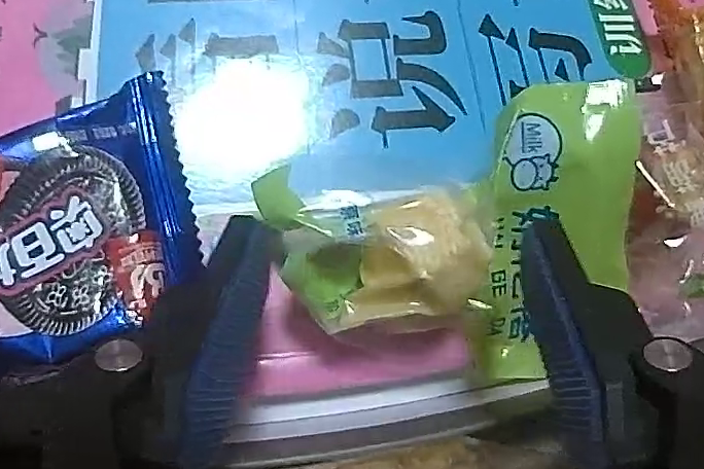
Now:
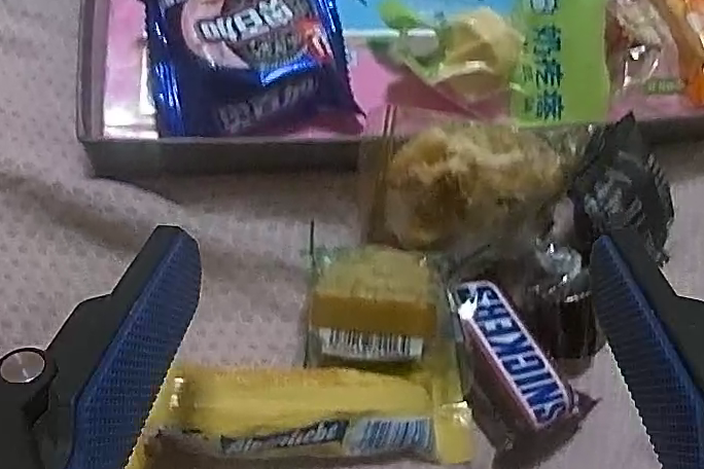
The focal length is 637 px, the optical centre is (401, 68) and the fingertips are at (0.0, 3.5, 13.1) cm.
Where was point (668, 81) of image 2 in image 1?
out of view
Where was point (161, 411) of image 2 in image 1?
out of view
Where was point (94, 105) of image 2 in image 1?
out of view
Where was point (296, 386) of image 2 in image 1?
out of view
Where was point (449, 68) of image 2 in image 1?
[362, 309]
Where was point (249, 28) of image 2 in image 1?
[34, 258]
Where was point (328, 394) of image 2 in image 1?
out of view
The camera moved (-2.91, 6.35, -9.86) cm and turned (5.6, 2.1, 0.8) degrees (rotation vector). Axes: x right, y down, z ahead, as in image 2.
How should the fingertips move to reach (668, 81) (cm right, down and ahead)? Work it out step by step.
Match in image 1: out of view, so can't triangulate
Depth by eye ~ 24.3 cm
Right of the camera ~ 10.9 cm
Down from the camera ~ 0.5 cm
Offset = (right, down, depth) - fingertips = (10.9, 0.5, 24.3) - (0.0, 3.5, 13.1) = (10.9, -3.0, 11.2) cm
Would closing now pinch that exact spot? no
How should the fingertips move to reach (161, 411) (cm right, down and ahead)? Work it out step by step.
Match in image 1: out of view, so can't triangulate
Depth by eye ~ 13.3 cm
Right of the camera ~ -6.0 cm
Down from the camera ~ 8.5 cm
Offset = (right, down, depth) - fingertips = (-6.0, 8.5, 13.3) - (0.0, 3.5, 13.1) = (-6.0, 5.0, 0.2) cm
Would closing now pinch that exact spot? no
